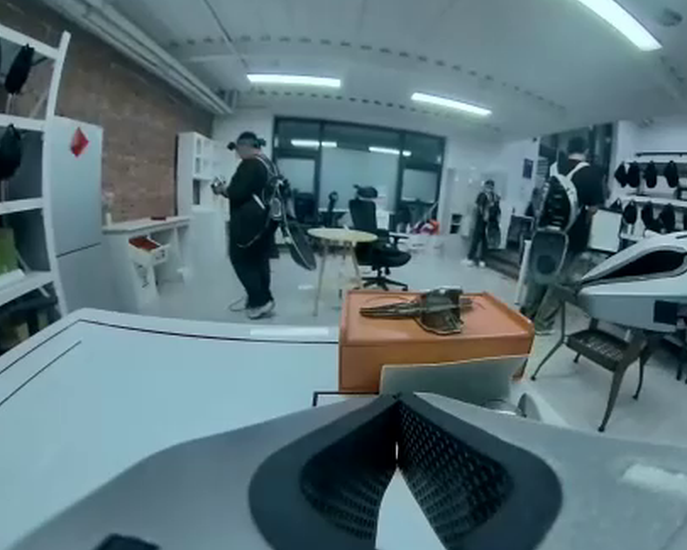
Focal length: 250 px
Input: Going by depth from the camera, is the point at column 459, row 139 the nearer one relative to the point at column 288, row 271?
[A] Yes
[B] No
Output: B
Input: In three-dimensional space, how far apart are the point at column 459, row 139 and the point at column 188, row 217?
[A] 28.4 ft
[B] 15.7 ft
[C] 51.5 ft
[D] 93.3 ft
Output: B
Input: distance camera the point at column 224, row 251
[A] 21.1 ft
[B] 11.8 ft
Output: B
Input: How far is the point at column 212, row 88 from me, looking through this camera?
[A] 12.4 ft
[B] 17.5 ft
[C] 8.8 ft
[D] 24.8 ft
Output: A
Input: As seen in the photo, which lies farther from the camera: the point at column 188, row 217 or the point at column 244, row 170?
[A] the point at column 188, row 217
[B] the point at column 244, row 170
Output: A
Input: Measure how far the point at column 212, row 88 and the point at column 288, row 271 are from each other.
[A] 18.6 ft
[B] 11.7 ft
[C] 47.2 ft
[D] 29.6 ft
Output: B
